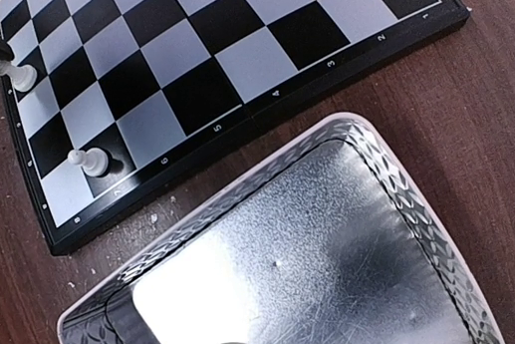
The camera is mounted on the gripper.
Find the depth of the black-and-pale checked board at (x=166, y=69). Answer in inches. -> 6.6 in
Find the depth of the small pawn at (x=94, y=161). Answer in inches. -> 6.7 in
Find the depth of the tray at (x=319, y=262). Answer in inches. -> 6.4 in
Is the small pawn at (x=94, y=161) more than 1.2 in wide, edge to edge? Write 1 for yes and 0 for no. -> 0
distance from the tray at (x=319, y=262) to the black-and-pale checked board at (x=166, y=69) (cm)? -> 12.8 cm
